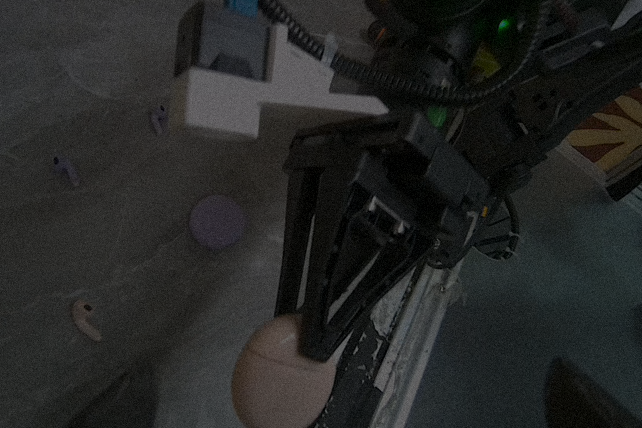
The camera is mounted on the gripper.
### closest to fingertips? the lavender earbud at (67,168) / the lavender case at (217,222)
lavender case

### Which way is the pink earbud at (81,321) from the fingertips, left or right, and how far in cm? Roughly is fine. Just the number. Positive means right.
-20

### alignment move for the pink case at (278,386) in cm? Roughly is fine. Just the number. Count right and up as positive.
[-3, -7]

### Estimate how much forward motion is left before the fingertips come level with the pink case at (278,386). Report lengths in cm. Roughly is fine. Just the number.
5

